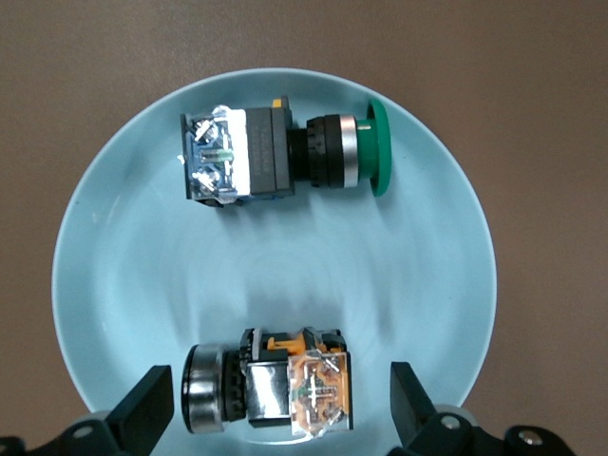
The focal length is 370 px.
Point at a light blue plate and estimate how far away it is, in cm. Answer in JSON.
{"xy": [161, 273], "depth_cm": 16.9}
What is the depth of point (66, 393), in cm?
17.4
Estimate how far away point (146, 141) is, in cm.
15.6
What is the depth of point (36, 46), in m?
0.164
